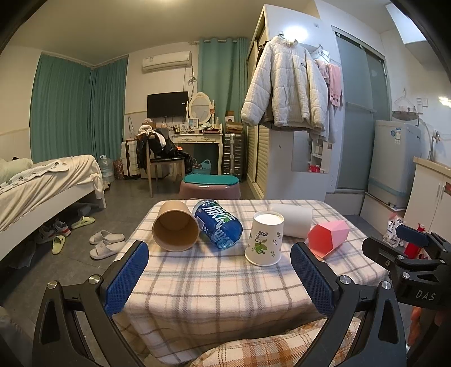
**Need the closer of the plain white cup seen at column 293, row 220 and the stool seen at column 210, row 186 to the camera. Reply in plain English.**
the plain white cup

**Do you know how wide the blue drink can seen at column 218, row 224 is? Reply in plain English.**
I'd say 2.4 inches.

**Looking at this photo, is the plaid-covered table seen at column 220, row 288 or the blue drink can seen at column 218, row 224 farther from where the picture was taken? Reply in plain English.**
The blue drink can, it's more distant.

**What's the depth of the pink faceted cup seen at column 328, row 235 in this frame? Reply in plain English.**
That's 10.6 inches.

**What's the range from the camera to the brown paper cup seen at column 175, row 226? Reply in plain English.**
The camera is 14.9 inches from the brown paper cup seen at column 175, row 226.

